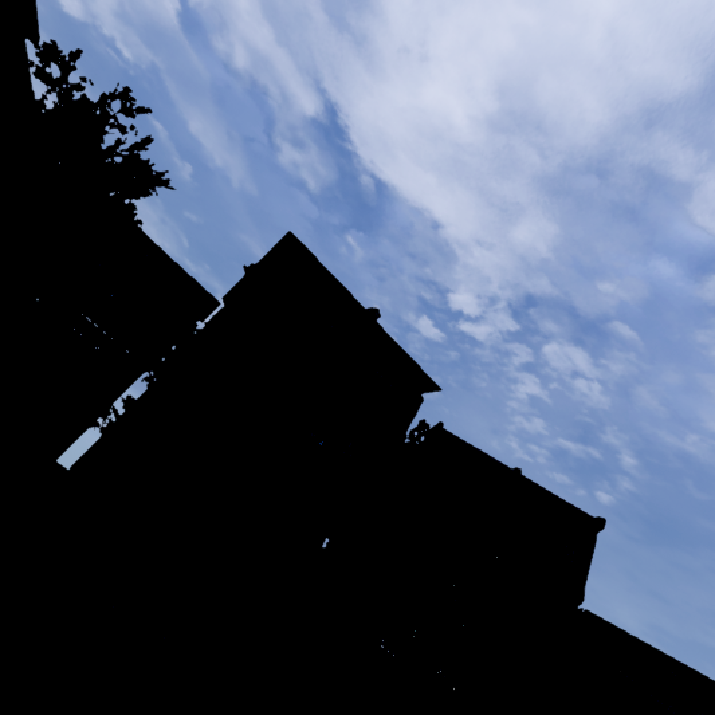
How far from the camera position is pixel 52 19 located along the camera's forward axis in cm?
6916

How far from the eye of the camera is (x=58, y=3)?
226 ft

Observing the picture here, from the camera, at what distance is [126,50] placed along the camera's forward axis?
74887mm

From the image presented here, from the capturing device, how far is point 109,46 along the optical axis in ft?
241

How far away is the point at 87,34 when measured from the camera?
2825 inches

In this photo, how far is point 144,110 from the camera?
1106 centimetres

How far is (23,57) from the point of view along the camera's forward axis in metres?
20.1

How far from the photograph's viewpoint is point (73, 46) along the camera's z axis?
7135cm
